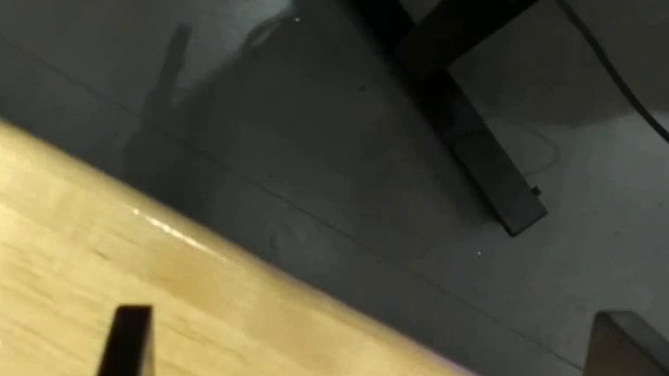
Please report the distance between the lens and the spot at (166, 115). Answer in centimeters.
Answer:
124.3 cm
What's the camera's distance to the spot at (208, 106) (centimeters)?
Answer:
125.7 cm
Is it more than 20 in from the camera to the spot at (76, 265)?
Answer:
no
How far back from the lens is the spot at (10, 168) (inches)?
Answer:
9.3 in
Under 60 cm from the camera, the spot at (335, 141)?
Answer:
no
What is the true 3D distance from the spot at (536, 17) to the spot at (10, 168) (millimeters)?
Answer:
1227 mm
